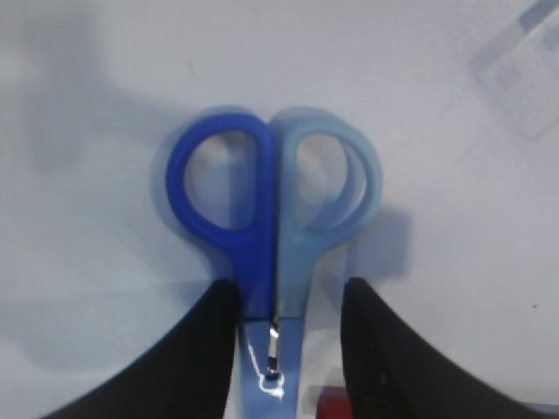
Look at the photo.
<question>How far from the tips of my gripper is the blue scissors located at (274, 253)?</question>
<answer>Looks like 1.9 centimetres.</answer>
